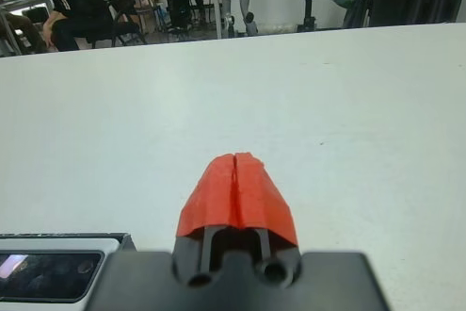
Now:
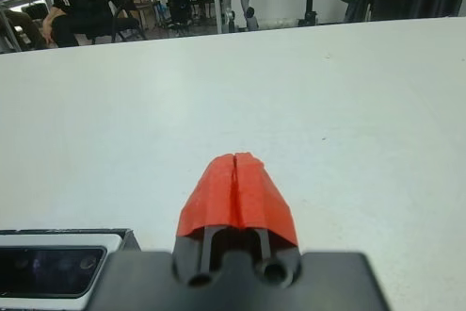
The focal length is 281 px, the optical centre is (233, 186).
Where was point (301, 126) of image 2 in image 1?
[299, 131]
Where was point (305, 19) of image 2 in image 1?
[304, 24]
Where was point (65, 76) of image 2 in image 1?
[65, 80]
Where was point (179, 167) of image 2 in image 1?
[177, 171]
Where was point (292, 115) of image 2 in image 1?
[290, 120]
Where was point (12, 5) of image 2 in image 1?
[13, 8]
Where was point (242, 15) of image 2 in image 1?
[241, 20]
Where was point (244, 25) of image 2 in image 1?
[243, 30]
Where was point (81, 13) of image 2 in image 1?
[81, 17]
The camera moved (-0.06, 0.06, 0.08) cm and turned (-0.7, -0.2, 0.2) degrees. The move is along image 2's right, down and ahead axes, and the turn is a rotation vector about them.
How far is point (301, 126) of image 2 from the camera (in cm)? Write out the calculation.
In image 1: (299, 131)
Lens distortion: small
Without the rotation = (299, 131) rotated by (0.7, 0.2, -0.2) degrees = (300, 127)
Shift in x = 300 − 301 = -1 px, too small to triangulate
Estimated depth ≈ 26.1 cm
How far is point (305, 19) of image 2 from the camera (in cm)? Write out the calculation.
In image 1: (304, 24)
Lens distortion: small
Without the rotation = (304, 24) rotated by (0.7, 0.2, -0.2) degrees = (305, 19)
Shift in x = 305 − 305 = 0 px, too small to triangulate
Estimated depth ≈ 256.9 cm
